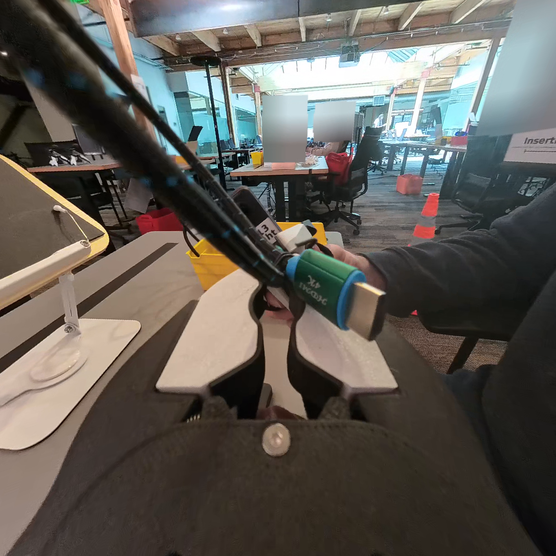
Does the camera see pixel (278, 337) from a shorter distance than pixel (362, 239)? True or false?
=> True
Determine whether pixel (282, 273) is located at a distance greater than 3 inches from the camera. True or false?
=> True
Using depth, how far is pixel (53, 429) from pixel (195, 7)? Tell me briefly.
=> About 195.5 inches, straight-line.
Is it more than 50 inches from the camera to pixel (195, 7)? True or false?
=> True
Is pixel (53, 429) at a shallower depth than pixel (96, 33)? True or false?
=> True
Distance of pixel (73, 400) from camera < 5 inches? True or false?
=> False
